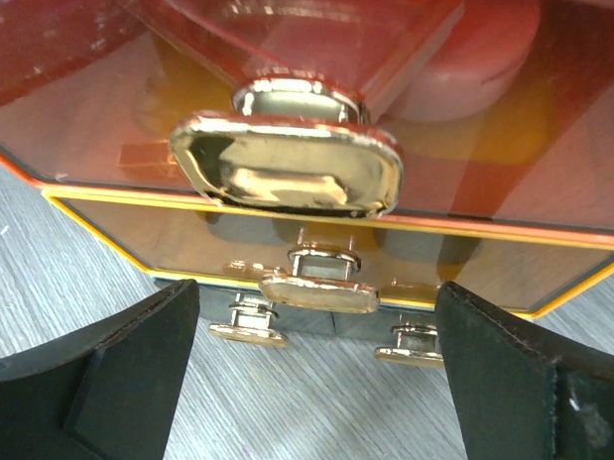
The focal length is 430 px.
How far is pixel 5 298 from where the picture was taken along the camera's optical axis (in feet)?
0.911

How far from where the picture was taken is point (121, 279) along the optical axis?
27.4 centimetres

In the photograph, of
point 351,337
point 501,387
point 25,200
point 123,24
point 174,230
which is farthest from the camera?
point 25,200

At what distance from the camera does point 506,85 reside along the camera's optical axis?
0.220 ft

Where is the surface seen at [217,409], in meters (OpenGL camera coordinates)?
(-0.049, -0.099, -0.234)

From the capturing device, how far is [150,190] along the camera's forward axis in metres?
0.117

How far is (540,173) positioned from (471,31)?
0.124ft

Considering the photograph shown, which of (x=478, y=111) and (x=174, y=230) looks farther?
(x=174, y=230)

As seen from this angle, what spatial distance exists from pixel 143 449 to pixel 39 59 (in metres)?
0.089

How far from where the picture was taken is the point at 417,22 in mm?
61

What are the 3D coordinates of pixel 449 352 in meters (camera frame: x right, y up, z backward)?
(0.044, -0.038, -0.130)

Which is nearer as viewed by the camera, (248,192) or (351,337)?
(248,192)

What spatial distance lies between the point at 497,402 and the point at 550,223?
43 millimetres

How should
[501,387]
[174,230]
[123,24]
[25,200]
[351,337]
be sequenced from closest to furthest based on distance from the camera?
1. [123,24]
2. [501,387]
3. [174,230]
4. [351,337]
5. [25,200]

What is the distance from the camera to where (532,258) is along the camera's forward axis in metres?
0.117

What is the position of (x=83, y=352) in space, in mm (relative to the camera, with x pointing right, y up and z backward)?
(-43, -24, -84)

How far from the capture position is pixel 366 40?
6.4cm

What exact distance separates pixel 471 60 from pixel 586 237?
0.062 m

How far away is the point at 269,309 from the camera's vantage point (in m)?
0.205

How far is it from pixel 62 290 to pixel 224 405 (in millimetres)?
130

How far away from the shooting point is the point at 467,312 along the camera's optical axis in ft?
0.374

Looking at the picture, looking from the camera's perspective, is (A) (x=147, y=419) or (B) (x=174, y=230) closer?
(A) (x=147, y=419)

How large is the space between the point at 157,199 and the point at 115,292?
178 millimetres
